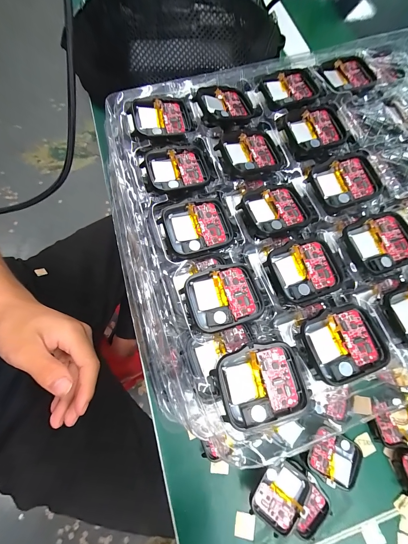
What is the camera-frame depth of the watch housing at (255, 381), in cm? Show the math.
Edge pixels: (220, 396), (300, 372)
Real size parallel to the image plane ≈ 4.4 cm
Apparent size = sqrt((300 - 220)^2 + (396 - 372)^2) = 84 px
Focal length ≈ 230 px
Distance = focal length * real size / apparent size = 230 * 4.4 / 84 = 12.0 cm
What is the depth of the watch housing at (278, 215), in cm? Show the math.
Edge pixels: (245, 226), (307, 205)
Real size parallel to the image plane ≈ 4.5 cm
Apparent size = sqrt((307 - 245)^2 + (226 - 205)^2) = 65 px
Distance = focal length * real size / apparent size = 230 * 4.5 / 65 = 15.9 cm
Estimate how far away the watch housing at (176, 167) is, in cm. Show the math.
Edge pixels: (143, 177), (208, 168)
Real size parallel to the image plane ≈ 4.8 cm
Apparent size = sqrt((208 - 143)^2 + (177 - 168)^2) = 66 px
Distance = focal length * real size / apparent size = 230 * 4.8 / 66 = 16.7 cm
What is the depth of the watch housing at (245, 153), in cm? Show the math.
Edge pixels: (215, 150), (278, 150)
Real size parallel to the image plane ≈ 4.8 cm
Apparent size = 278 - 215 = 63 px
Distance = focal length * real size / apparent size = 230 * 4.8 / 63 = 17.5 cm
